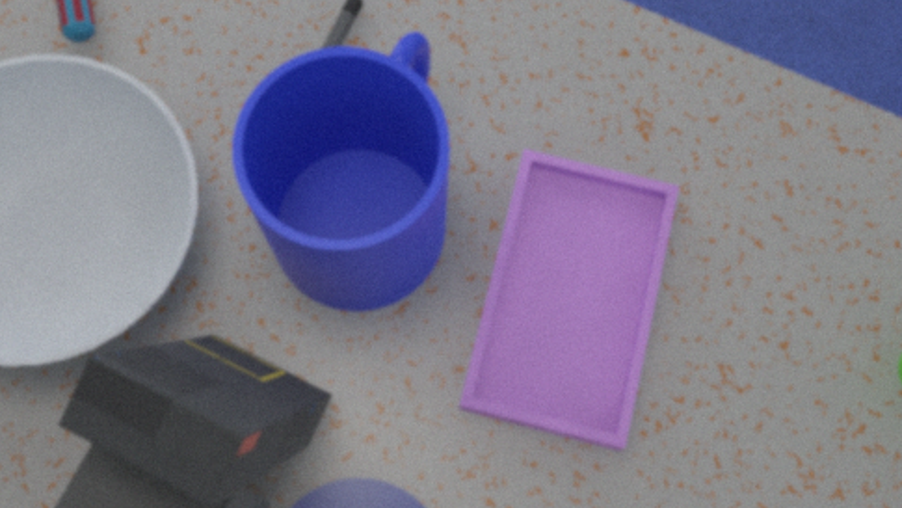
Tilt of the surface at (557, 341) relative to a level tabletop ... 0 deg
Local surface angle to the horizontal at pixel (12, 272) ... 6 deg
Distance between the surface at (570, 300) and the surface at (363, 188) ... 118 millimeters
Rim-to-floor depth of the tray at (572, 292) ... 9 millimeters
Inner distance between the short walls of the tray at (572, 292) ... 123 millimeters
